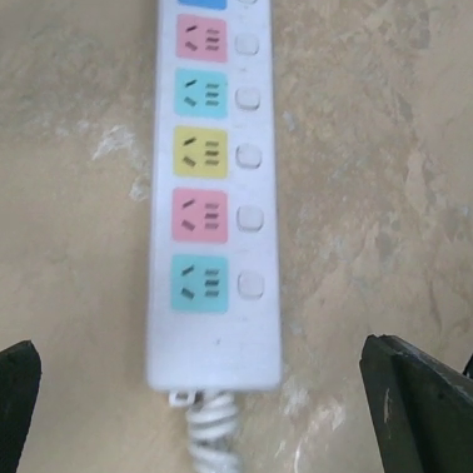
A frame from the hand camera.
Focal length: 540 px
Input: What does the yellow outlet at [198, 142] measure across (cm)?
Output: about 3.3 cm
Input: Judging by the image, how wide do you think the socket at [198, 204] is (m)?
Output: about 0.033 m
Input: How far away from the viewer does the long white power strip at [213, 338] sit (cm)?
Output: about 30.9 cm
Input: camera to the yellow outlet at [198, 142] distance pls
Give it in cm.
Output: about 34.0 cm
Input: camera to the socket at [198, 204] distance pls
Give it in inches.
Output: about 13.0 in
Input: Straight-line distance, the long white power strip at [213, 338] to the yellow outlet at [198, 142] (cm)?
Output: about 12.4 cm
